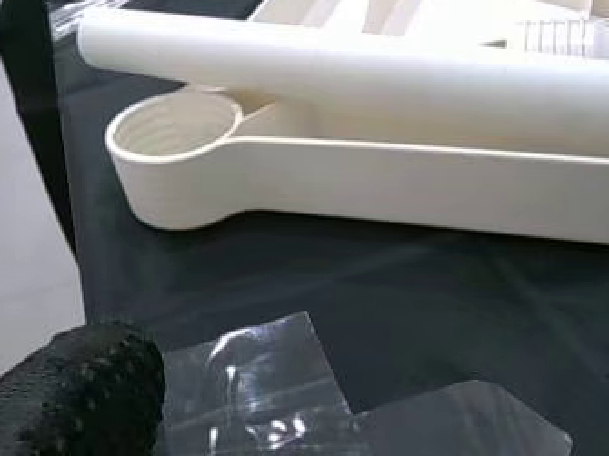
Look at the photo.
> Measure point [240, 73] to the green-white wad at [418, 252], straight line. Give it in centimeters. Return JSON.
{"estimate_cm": null}
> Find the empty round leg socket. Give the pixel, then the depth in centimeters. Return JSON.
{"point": [173, 138], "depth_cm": 29.8}
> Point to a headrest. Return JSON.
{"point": null}
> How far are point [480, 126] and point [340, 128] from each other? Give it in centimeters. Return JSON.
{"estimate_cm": 5.4}
